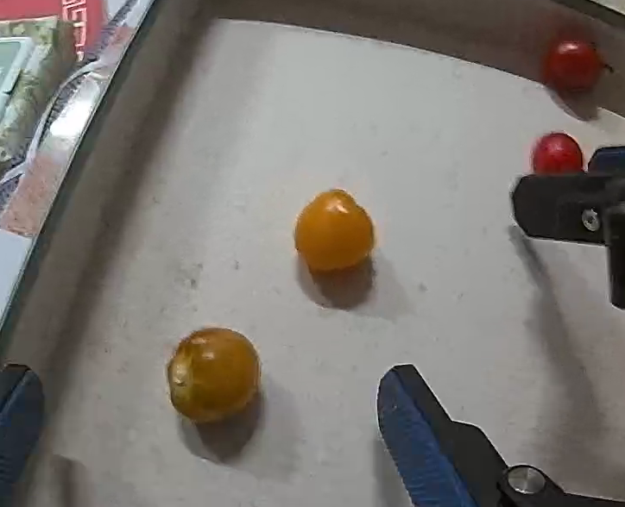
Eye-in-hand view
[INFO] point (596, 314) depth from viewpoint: 6in
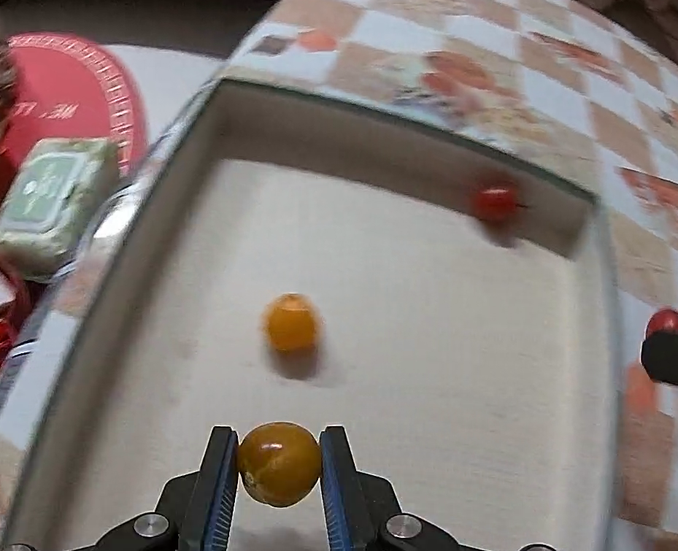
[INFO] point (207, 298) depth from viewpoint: 7in
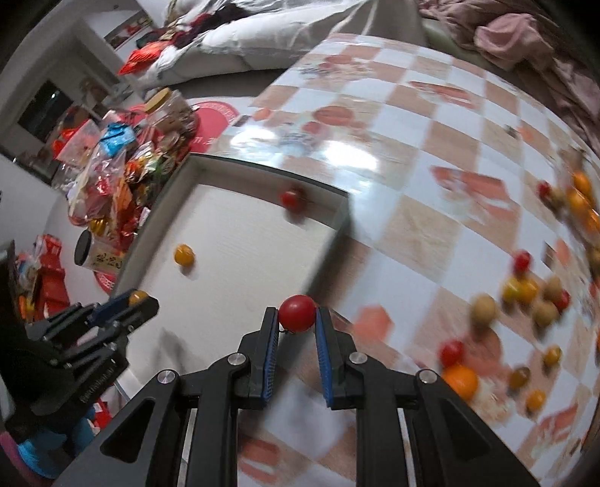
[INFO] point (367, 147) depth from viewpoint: 9in
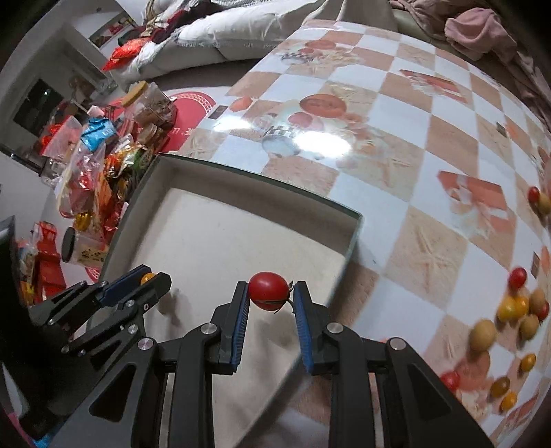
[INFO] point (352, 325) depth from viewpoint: 5in
